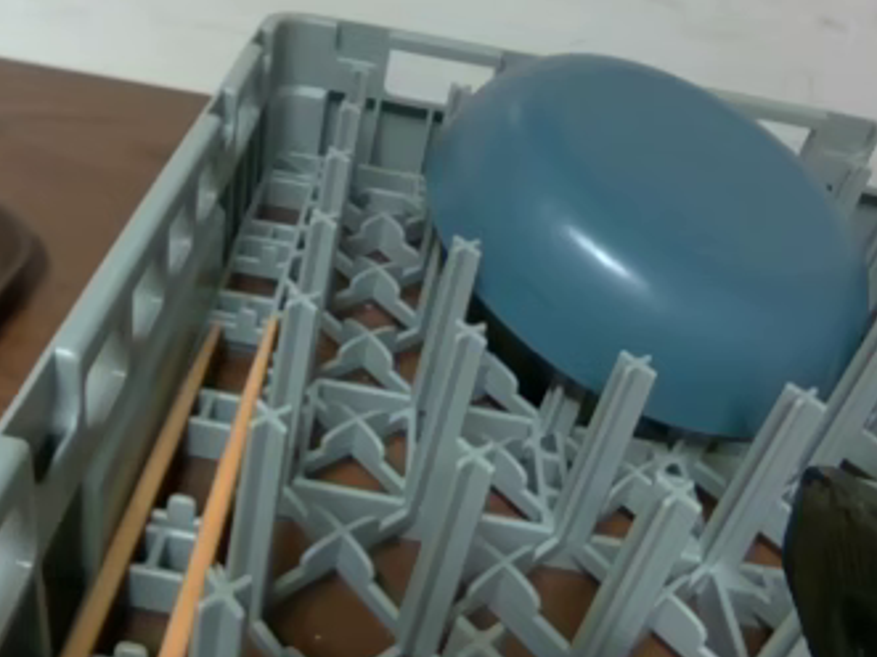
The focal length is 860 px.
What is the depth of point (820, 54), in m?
0.572
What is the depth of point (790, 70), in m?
0.578
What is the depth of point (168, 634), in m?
0.240
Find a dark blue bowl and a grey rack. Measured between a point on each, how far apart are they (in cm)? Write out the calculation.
Dark blue bowl: at (671, 252), depth ≈ 30.9 cm
Grey rack: at (284, 200), depth ≈ 49.2 cm
Offset in the image plane ≈ 15.5 cm
Depth offset = 49.2 - 30.9 = 18.3 cm
Straight-line distance = √(offset in the image plane² + depth offset²) = √(15.5² + 18.3²) = 24.0 cm
